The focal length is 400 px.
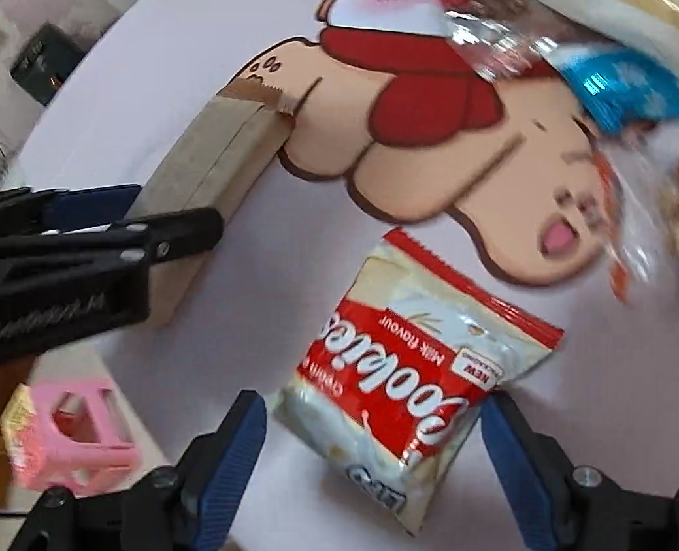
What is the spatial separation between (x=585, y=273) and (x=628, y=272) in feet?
0.056

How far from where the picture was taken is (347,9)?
197 mm

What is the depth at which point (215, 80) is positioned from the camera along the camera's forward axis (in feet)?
0.699

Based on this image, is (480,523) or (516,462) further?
(480,523)

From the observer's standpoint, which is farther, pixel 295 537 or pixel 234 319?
pixel 234 319

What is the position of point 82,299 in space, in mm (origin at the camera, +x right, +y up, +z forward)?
(-64, -5, 85)

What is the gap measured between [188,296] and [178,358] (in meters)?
0.028

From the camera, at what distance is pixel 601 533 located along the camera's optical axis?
0.164ft

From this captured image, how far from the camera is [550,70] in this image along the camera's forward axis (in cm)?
14.5

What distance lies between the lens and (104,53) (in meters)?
0.306

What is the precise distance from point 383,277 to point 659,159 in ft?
0.407

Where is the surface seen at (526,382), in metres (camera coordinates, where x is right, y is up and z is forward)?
(0.060, -0.035, 0.116)

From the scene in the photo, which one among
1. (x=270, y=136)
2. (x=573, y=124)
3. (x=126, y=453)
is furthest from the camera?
(x=126, y=453)

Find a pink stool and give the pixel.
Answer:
(70,437)

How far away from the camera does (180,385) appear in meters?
0.160

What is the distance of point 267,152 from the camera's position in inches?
6.68

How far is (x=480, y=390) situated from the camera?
0.109 m
